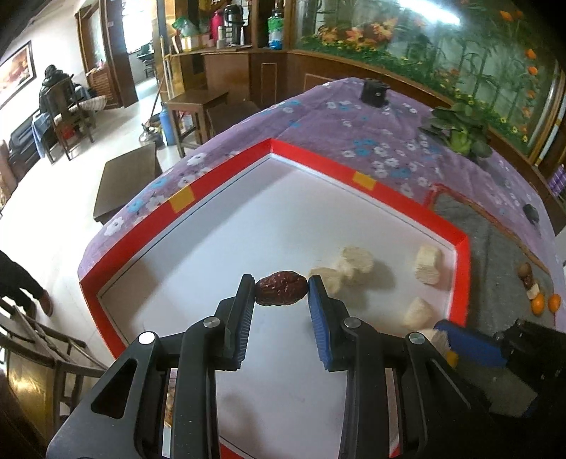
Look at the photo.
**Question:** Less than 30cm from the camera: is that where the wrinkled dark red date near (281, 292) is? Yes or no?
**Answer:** yes

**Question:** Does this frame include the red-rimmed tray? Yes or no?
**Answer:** yes

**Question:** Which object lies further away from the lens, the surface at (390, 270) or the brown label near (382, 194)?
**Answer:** no brown label in view

